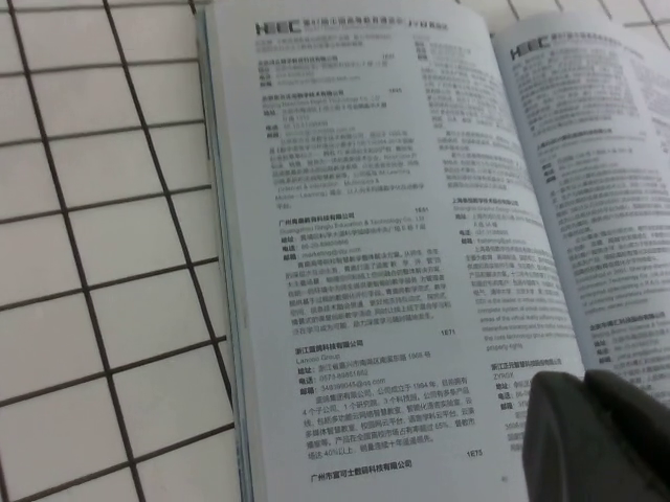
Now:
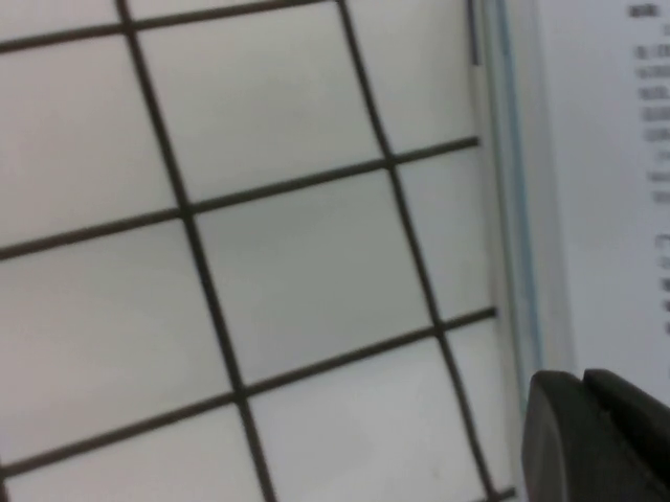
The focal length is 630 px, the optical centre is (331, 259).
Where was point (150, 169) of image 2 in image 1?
[54, 217]
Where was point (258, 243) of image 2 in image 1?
[111, 252]
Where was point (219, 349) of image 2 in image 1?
[88, 303]
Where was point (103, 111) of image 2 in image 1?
[31, 190]
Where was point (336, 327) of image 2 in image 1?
[154, 293]
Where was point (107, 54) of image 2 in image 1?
[34, 165]
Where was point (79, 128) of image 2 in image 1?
[18, 198]
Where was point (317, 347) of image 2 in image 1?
[143, 303]
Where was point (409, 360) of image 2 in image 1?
[195, 310]
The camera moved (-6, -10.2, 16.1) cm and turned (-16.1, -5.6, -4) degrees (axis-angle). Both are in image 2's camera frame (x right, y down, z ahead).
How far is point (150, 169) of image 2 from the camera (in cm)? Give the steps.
Same point in image 1: (54, 217)
Lens distortion: small
Without the rotation = (54, 217) rotated by (16.1, 5.6, 4) degrees = (120, 18)
Disparity in y = 18 - 169 = -151 px
Pixels from centre = 18 - 259 = -241 px
Depth = (focal length · move down - pixels from centre · move ahead) / disparity = (630 · (-10.2) - (-241) · 16.1) / (-151) = (-6426 - (-3880.1)) / (-151) = -2545.9 / (-151) = 16.9 cm
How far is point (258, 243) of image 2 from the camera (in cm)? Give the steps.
Same point in image 1: (111, 252)
Lens distortion: small
Without the rotation = (111, 252) rotated by (16.1, 5.6, 4) degrees = (177, 59)
Disparity in y = 59 - 243 = -184 px
Pixels from centre = 59 - 259 = -200 px
Depth = (focal length · move down - pixels from centre · move ahead) / disparity = (630 · (-10.2) - (-200) · 16.1) / (-184) = (-6426 - (-3220)) / (-184) = -3206 / (-184) = 17.4 cm
